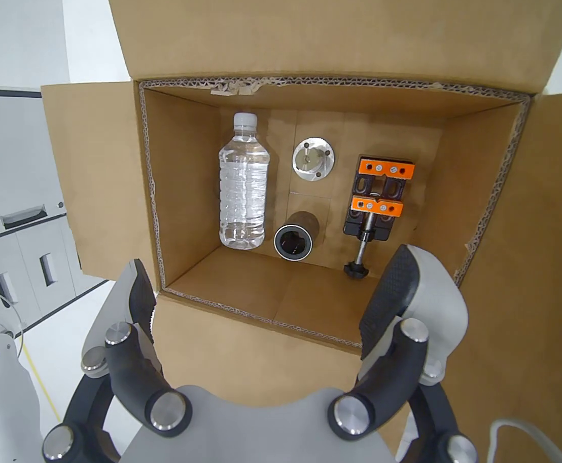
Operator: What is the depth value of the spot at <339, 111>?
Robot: about 31.7 cm
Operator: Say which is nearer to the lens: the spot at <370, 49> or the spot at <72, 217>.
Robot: the spot at <370, 49>
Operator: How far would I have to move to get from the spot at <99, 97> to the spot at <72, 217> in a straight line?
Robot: about 15.6 cm
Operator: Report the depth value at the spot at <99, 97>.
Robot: about 21.7 cm
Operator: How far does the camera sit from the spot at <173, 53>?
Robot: about 18.6 cm
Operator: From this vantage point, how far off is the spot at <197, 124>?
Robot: about 31.0 cm
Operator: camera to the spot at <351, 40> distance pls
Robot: about 15.5 cm
